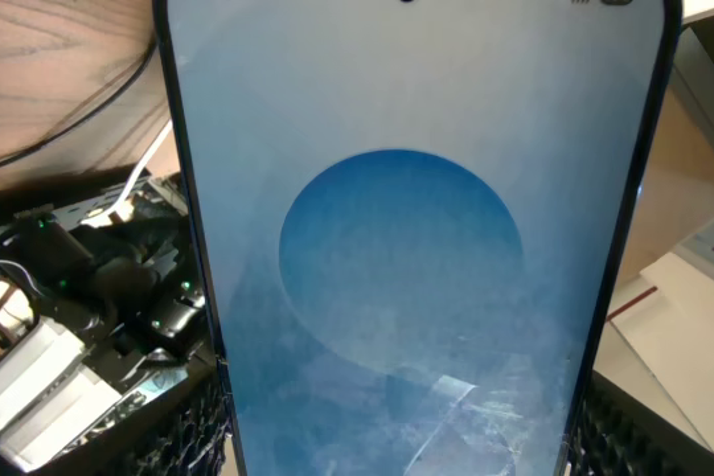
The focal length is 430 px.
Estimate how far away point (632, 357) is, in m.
2.707
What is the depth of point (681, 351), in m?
2.534
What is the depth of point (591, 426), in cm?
8.3
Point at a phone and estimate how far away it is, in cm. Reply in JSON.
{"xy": [414, 136], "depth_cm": 7.0}
